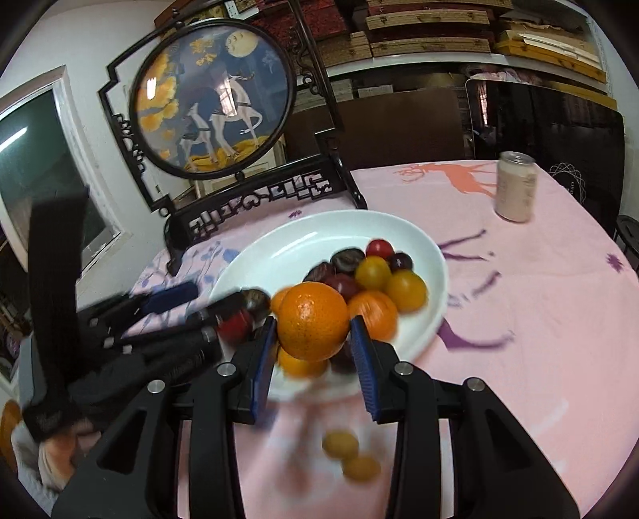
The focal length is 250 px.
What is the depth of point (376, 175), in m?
0.495
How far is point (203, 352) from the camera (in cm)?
10.5
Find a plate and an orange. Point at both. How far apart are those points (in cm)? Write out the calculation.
Plate: at (280, 258), depth ≈ 33.2 cm
Orange: at (314, 319), depth ≈ 11.2 cm
Difference in the image plane ≈ 5.6 cm
Depth difference = 33.2 - 11.2 = 22.0 cm
Straight-line distance = √(difference in the image plane² + depth difference²) = √(5.6² + 22.0²) = 22.7 cm
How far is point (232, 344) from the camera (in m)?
0.212
